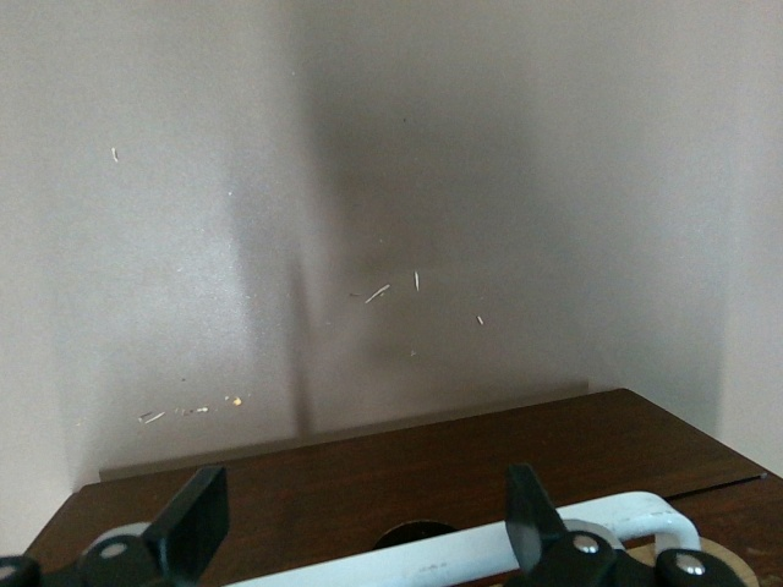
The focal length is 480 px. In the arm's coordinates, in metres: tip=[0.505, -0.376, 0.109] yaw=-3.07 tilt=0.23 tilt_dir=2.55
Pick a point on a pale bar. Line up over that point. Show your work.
Pale bar: at (430, 557)
Going straight down, the gripper lands at: (341, 361)
Offset right in the image ~ 0.016 m
Offset up in the image ~ -0.013 m
Image right, in the arm's axes = (cos(yaw), sin(yaw)) = (cos(-3.07), sin(-3.07)) = (-0.997, -0.072)
Image up, in the arm's axes = (-sin(yaw), cos(yaw)) = (0.072, -0.997)
Move = offset right * image right + offset up * image up = 0.016 * (-0.997, -0.072) + (-0.013) * (0.072, -0.997) = (-0.017, 0.012) m
Goal = tip + move = (0.505, -0.376) + (-0.017, 0.012) = (0.488, -0.364) m
Distance to move = sqrt((-0.017)**2 + 0.012**2) = 0.021 m
Already lined up (within 0.02 m)? 0.021 >= 0.02, so no
